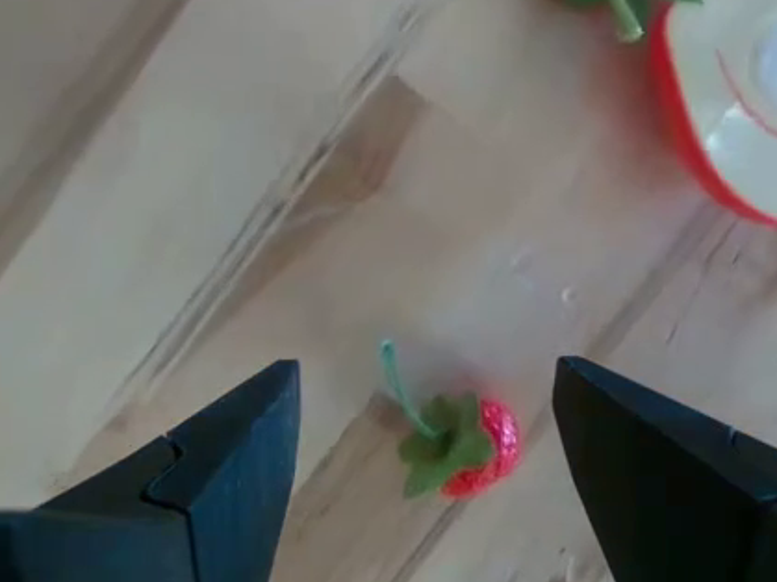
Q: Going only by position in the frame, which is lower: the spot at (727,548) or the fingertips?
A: the spot at (727,548)
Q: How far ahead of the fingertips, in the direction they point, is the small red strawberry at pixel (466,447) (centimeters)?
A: 1.8cm
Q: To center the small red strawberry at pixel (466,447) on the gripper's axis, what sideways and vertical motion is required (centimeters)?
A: right: 0.9cm, down: 2.8cm
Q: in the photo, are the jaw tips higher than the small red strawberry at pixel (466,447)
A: yes
